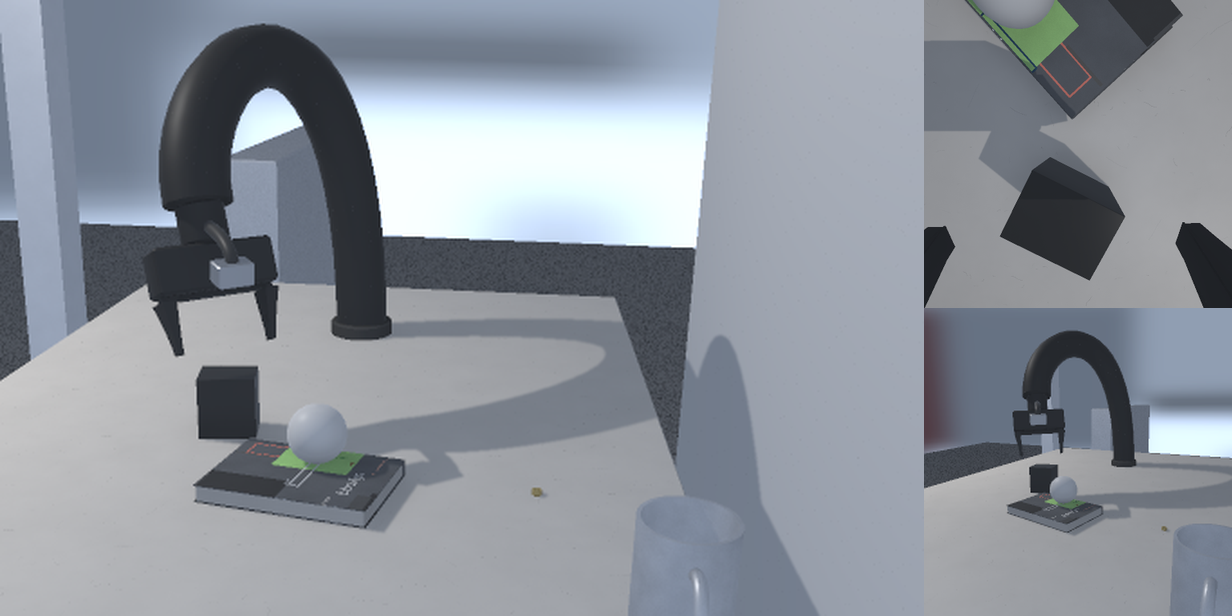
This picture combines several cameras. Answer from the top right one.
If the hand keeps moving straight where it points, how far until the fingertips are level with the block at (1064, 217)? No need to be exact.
Estimated 3 centimetres.
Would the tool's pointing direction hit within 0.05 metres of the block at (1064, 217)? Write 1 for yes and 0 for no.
1
